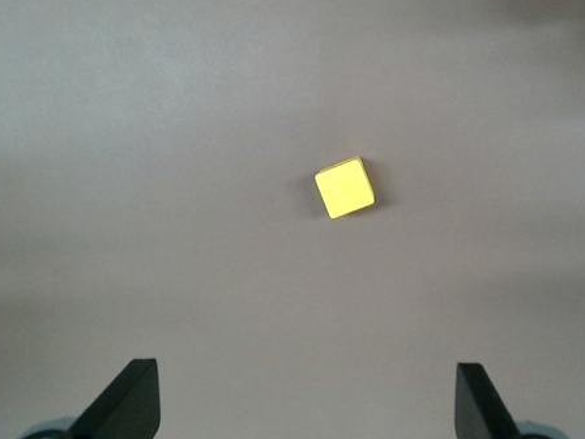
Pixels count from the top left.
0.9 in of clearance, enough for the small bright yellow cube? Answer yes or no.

No.

